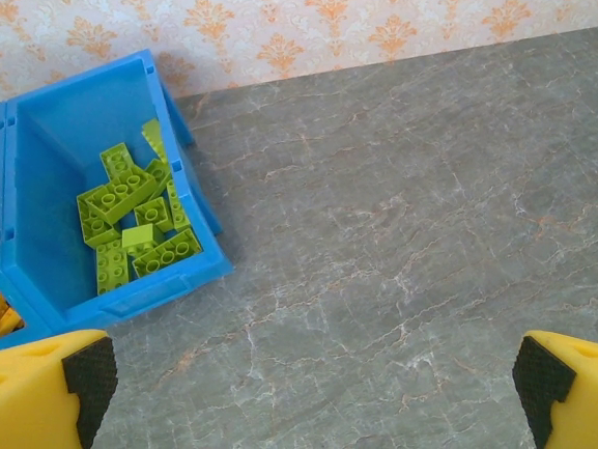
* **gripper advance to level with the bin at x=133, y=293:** 20.4 cm
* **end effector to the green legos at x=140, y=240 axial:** 26.8 cm
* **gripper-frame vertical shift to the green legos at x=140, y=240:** down by 13.8 cm
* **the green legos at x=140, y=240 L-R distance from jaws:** left by 16.9 cm
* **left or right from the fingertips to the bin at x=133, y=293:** left
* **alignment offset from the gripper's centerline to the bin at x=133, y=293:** left by 15.4 cm, down by 15.2 cm
